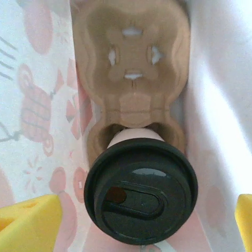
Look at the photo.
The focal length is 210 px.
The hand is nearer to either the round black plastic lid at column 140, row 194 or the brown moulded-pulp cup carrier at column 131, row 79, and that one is the round black plastic lid.
